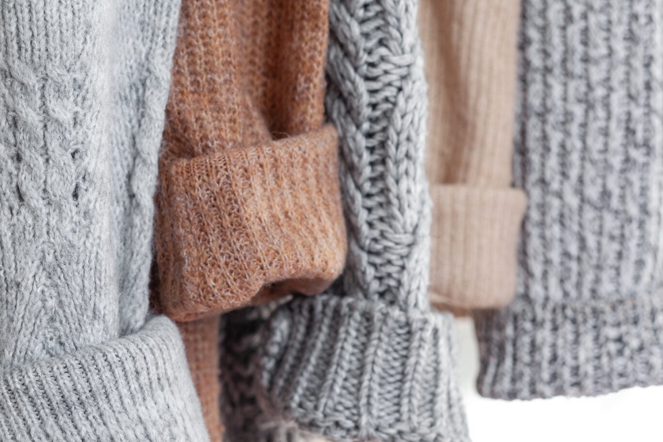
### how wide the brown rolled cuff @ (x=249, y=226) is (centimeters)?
10.1

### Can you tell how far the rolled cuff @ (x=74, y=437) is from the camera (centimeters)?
51.5

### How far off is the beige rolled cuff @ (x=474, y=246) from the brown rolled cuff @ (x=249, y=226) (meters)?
0.134

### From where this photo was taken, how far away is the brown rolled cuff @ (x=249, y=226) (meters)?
0.557

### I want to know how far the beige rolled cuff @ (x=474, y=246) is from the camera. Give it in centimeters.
61.5

